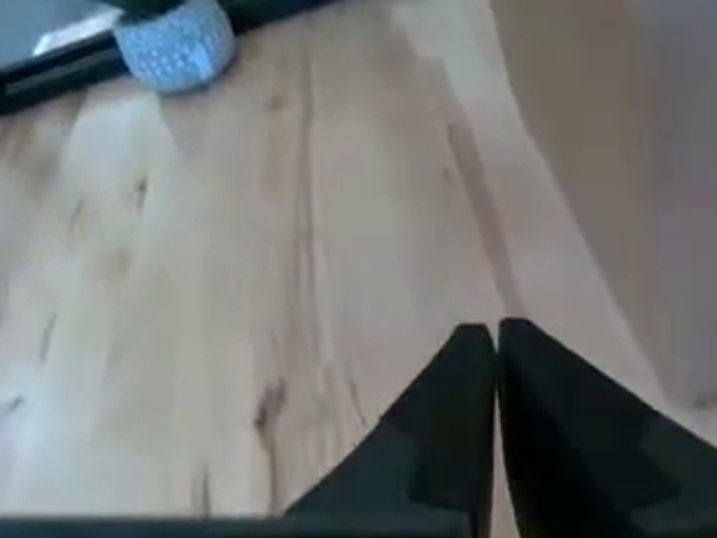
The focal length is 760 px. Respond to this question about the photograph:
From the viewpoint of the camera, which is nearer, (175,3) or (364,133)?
(364,133)

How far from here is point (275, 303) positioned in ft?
1.409

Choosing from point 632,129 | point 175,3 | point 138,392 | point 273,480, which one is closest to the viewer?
point 632,129

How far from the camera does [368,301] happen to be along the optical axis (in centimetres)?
40.5

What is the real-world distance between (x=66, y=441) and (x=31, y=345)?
0.306 feet

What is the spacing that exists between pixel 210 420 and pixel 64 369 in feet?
0.388

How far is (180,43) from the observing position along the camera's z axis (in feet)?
2.069

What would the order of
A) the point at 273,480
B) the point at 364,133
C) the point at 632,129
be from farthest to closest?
the point at 364,133, the point at 273,480, the point at 632,129

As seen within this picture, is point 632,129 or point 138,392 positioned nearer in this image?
point 632,129

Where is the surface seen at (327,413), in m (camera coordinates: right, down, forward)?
(-0.014, 0.067, 0.361)

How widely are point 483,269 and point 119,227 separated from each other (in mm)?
277

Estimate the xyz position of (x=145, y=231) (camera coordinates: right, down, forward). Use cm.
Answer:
(-14.3, -2.6, 52.8)

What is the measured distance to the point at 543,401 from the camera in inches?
3.12

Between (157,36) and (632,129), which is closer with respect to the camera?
(632,129)

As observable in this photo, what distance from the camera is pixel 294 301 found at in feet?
1.397

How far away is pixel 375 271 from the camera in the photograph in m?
0.420

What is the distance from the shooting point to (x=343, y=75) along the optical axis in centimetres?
59.5

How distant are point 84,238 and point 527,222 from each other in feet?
1.034

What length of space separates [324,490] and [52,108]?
2.465ft

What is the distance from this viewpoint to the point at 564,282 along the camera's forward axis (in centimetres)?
36.7

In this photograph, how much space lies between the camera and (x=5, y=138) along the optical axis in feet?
2.366

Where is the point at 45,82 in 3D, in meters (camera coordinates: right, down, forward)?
(-0.297, -0.179, 0.745)

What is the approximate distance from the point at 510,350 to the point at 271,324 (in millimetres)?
328
